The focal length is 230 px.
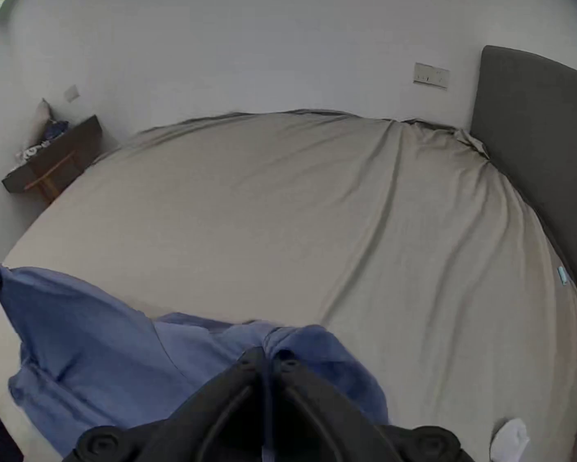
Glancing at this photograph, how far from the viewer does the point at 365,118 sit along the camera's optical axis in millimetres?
990

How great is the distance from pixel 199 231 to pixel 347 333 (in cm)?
35.7

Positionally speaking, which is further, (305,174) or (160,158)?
(160,158)

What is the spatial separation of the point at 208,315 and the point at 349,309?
8.60 inches

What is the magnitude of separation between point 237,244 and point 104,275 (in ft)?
1.032

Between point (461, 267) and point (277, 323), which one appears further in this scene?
point (461, 267)

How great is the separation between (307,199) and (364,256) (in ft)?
0.642

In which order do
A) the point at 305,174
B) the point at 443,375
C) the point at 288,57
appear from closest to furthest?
the point at 443,375
the point at 305,174
the point at 288,57

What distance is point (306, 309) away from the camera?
1.093ft

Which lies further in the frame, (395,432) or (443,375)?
(443,375)

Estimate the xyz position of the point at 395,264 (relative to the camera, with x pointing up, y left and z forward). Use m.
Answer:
(-0.056, -0.190, 0.383)

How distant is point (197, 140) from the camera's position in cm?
90.2

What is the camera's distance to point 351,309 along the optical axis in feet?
1.079

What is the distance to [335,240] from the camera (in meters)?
0.432

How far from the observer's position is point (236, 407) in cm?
6.0

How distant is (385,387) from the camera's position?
0.784 ft

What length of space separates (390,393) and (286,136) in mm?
834

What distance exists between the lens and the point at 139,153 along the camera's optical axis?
0.915 meters

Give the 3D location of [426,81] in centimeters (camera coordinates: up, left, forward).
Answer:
(70.8, -65.1, 83.2)

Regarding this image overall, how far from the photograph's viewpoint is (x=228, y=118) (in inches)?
42.82

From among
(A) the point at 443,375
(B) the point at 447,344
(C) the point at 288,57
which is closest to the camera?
(A) the point at 443,375

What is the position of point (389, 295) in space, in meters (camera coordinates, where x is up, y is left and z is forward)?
(-0.098, -0.163, 0.340)

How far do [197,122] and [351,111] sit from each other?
79.6 cm
